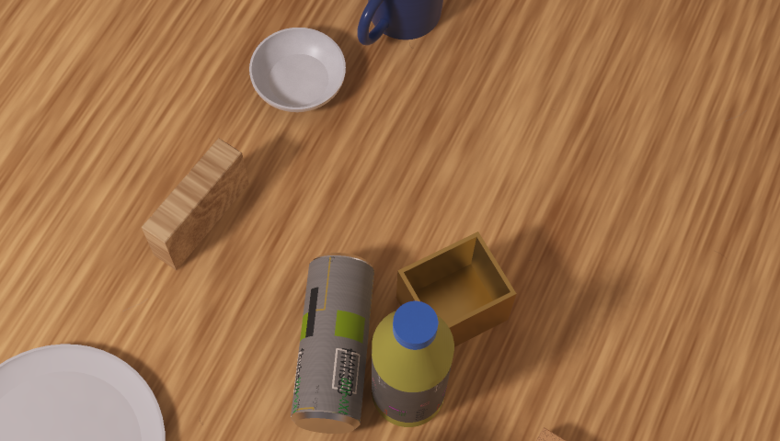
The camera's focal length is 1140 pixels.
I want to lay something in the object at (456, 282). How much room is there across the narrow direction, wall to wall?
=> about 5.3cm
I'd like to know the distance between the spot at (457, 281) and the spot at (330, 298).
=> about 11.9cm
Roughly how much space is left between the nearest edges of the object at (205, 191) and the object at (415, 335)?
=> about 18.6cm
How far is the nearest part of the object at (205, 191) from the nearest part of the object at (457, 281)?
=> about 16.3cm
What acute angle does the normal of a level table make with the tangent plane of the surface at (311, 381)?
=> about 62°
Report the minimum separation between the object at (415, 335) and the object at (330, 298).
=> about 0.6cm
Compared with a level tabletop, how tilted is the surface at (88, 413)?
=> about 0°
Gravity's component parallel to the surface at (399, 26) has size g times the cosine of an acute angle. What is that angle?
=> about 2°
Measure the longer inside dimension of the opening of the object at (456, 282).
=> about 6.5cm
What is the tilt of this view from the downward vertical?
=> about 25°
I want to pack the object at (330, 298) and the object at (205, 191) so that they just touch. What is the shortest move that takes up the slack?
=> about 9.5cm
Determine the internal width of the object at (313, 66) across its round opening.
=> about 8.1cm
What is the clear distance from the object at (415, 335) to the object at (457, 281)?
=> about 0.3cm
